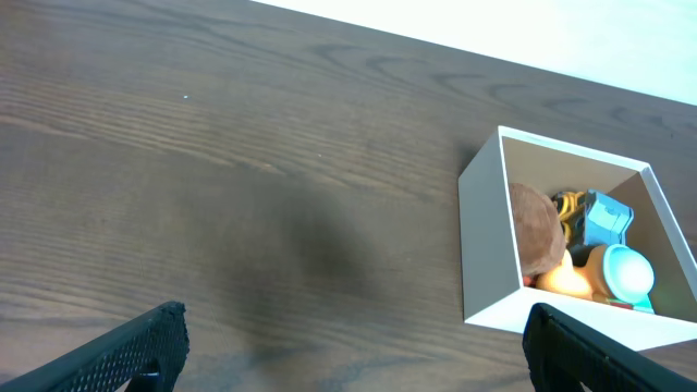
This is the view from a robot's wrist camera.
The along-axis distance from the fingertips to the brown plush works out to 21.5 centimetres.
The side offset from the fingertips to the brown plush works out to 18.3 centimetres right.
